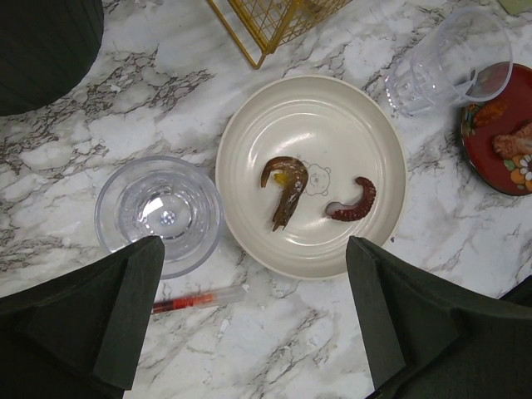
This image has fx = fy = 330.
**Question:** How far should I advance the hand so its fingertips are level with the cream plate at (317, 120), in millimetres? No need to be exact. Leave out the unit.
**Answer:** 201

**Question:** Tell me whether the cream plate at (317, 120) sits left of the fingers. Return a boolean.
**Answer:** False

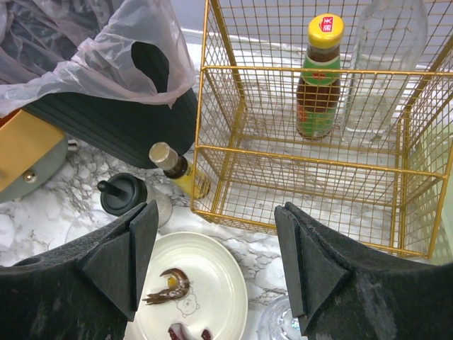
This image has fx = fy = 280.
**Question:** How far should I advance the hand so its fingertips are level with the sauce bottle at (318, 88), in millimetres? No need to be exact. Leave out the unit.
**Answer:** 191

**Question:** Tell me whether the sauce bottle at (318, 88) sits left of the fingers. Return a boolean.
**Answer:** False

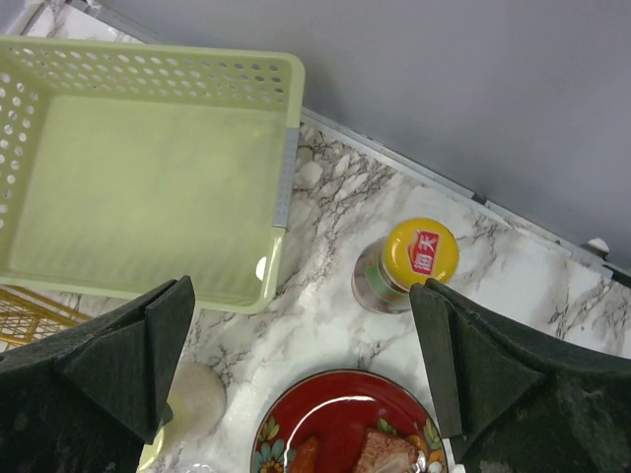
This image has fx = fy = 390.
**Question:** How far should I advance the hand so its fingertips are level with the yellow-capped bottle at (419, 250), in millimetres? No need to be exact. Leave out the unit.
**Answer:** 22

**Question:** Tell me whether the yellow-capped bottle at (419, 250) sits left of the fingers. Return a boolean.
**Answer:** False

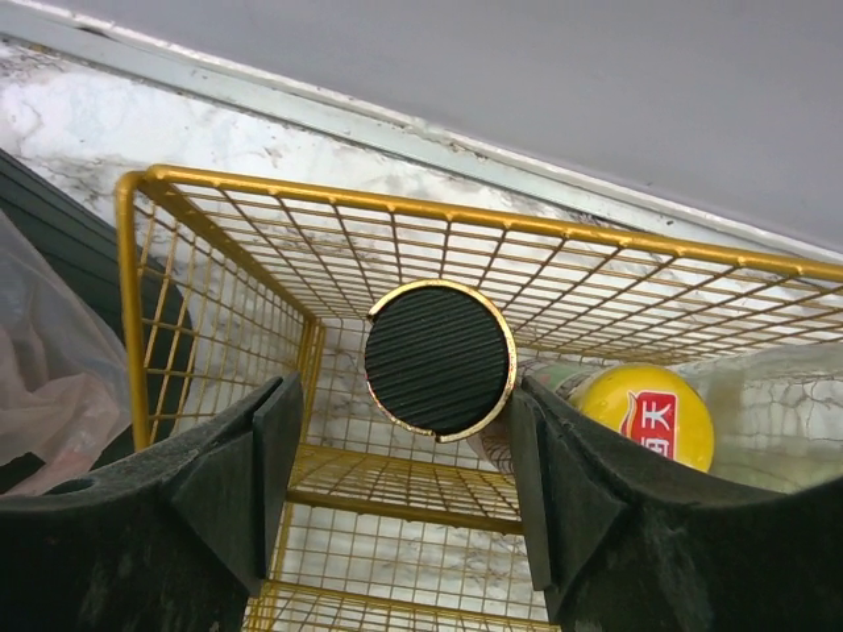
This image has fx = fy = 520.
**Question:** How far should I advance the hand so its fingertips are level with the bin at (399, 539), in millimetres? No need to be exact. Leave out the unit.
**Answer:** 24

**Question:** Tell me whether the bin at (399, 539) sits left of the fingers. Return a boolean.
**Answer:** True

